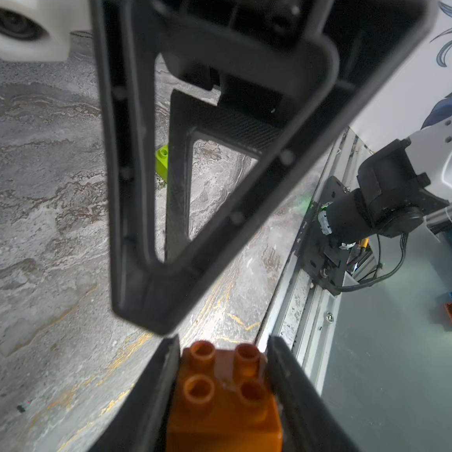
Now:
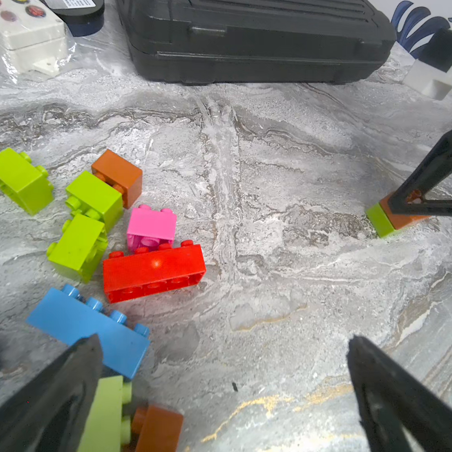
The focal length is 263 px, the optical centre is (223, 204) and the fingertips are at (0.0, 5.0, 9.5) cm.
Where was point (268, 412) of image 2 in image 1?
[67, 406]
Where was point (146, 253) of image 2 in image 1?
out of view
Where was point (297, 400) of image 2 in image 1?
[98, 375]
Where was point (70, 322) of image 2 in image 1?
out of view
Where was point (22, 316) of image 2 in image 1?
out of view
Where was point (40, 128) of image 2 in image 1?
out of view
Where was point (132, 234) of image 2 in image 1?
out of view
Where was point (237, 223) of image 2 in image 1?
out of view
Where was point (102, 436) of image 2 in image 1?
out of view
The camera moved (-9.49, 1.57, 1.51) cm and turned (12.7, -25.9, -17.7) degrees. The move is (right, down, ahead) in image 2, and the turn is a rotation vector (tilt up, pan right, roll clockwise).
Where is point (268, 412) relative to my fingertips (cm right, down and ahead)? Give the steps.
In image 1: (67, 406)
Lens distortion: small
With the camera's turn undone = (67, 406) rotated by (-12.7, 25.9, 17.7) degrees = (128, 418)
Shift in x = 128 - 268 = -140 px
Pixels from centre = 128 - 223 = -95 px
Depth = (focal length * move right - pixels from centre * move ahead) / shift = (263 * (-9.49) - (-95) * 1.51) / (-140) = (-2495.87 - (-143.45)) / (-140) = -2352.42 / (-140) = 16.8 cm
Right of the camera ~ 2.9 cm
Down from the camera ~ 12.5 cm
Offset = (right, down, depth) - fingertips = (2.9, 12.5, 16.8) - (0.0, 5.0, 9.5) = (2.9, 7.5, 7.3) cm
Between the fingers? no
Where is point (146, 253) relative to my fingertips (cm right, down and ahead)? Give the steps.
In image 1: out of view, so can't triangulate
Depth ~ 17.8 cm
Right of the camera ~ -5.2 cm
Down from the camera ~ 3.1 cm
Offset = (right, down, depth) - fingertips = (-5.2, 3.1, 17.8) - (0.0, 5.0, 9.5) = (-5.2, -1.9, 8.3) cm
Between the fingers? no
